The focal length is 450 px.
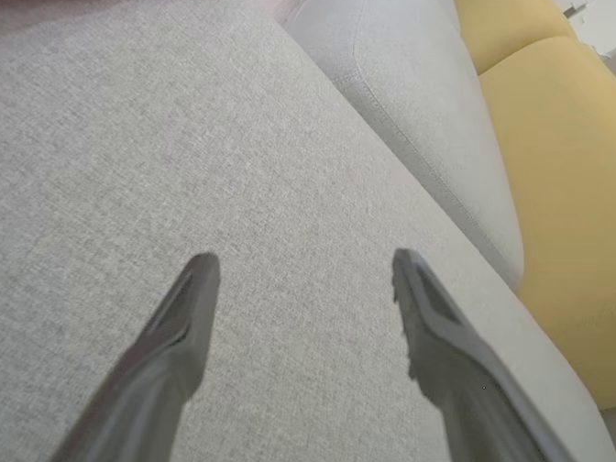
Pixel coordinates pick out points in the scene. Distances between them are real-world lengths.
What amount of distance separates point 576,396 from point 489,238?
11.12 inches

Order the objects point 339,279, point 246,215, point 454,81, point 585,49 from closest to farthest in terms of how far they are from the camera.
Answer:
point 246,215 → point 339,279 → point 454,81 → point 585,49

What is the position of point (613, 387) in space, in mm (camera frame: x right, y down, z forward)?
(587, 300, 851)

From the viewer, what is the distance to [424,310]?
8.4cm

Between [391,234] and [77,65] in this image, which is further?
[391,234]

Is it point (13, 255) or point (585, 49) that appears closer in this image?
point (13, 255)

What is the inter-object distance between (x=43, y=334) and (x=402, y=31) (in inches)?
32.53

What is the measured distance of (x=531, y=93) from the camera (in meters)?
1.319

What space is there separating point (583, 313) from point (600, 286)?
0.057 meters

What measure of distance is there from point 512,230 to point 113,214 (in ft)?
2.707

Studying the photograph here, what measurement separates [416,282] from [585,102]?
130.7cm

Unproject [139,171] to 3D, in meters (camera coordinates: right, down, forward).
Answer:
(-0.071, -0.025, 0.189)

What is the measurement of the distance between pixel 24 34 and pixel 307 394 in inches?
7.69

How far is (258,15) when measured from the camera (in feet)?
1.167

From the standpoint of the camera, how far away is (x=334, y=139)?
1.120 ft

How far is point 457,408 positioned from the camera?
0.238 ft

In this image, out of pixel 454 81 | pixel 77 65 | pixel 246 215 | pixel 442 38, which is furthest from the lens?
pixel 442 38

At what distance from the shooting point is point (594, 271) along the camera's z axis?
2.654ft

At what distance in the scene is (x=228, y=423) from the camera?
174 mm

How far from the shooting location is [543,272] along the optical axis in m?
0.876

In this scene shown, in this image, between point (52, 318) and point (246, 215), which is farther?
point (246, 215)

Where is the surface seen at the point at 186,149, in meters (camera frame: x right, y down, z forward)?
(-0.058, -0.039, 0.214)

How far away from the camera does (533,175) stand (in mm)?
1075
